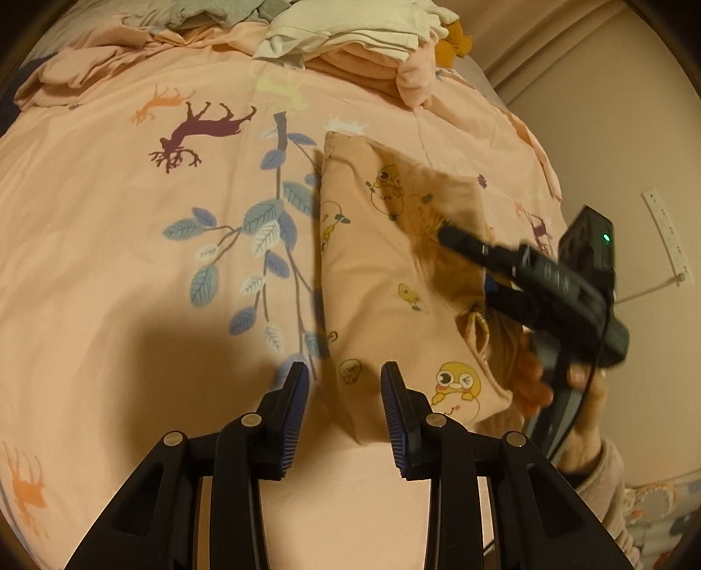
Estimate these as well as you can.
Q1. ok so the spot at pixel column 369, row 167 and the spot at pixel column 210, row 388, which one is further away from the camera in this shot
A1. The spot at pixel column 369, row 167

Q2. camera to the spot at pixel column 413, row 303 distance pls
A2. 17.2cm

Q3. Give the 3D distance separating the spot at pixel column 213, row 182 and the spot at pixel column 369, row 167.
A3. 12.5cm

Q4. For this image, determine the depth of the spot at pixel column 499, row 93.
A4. 100.3cm

